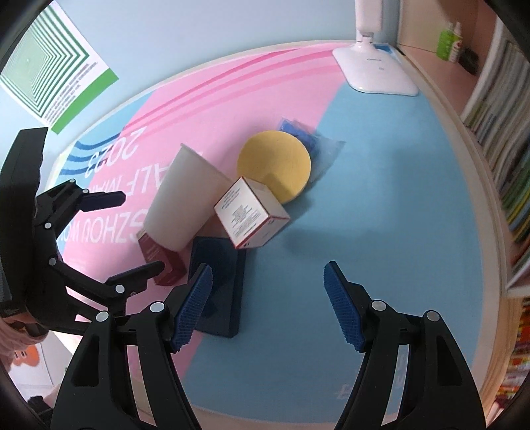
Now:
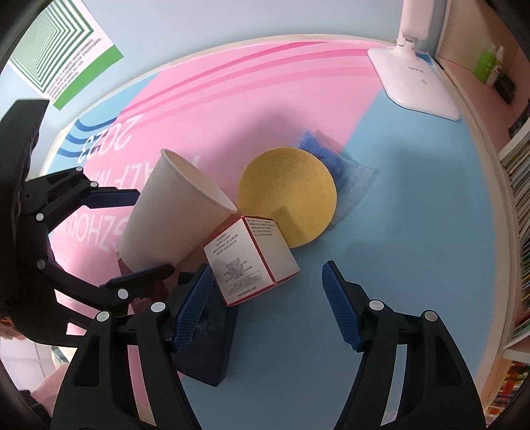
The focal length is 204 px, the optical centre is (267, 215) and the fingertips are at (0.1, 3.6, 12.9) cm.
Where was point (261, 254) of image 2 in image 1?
[258, 198]
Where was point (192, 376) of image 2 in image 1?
[208, 331]
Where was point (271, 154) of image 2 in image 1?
[258, 137]
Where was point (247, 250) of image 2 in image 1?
[248, 197]
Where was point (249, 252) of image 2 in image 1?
[249, 198]
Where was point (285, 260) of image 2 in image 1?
[276, 206]
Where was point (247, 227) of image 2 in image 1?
[246, 182]
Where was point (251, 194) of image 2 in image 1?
[246, 170]
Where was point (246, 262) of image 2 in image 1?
[247, 206]
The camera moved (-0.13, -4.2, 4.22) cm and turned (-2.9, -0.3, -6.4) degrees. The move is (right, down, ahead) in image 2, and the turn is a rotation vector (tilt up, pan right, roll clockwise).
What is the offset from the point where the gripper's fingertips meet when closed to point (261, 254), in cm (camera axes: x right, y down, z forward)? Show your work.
In image 1: (258, 198)
Lens distortion: small
Corrected for the turn = (258, 198) rotated by (2.9, 0.3, 6.4) degrees = (262, 187)
Disparity in y = 187 - 254 = -67 px
Pixels from centre = 187 - 215 = -28 px
Depth = (focal length * move down - pixels from centre * move ahead) / disparity = (204 * (-4.2) - (-28) * 4.22) / (-67) = (-856.8 - (-118.16)) / (-67) = -738.64 / (-67) = 11.0 cm
Right of the camera = (x - centre x) * depth / focal length = (261 - 267) * 11.0 / 204 = -0.3 cm
Down from the camera = (y - centre y) * depth / focal length = (254 - 215) * 11.0 / 204 = 2.1 cm
Offset = (right, down, depth) - fingertips = (-0.3, 2.1, 11.0) - (0.1, 3.6, 12.9) = (-0.4, -1.5, -1.9) cm
If I closed now, would that point be between the fingertips? no
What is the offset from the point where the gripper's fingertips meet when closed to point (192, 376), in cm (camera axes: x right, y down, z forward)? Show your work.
In image 1: (208, 331)
Lens distortion: too large to triangulate
Depth by eye ~ 11.9 cm
Right of the camera ~ -6.2 cm
Down from the camera ~ 13.2 cm
Offset = (right, down, depth) - fingertips = (-6.2, 13.2, 11.9) - (0.1, 3.6, 12.9) = (-6.3, 9.6, -1.0) cm
If I closed now, would that point be between the fingertips? no
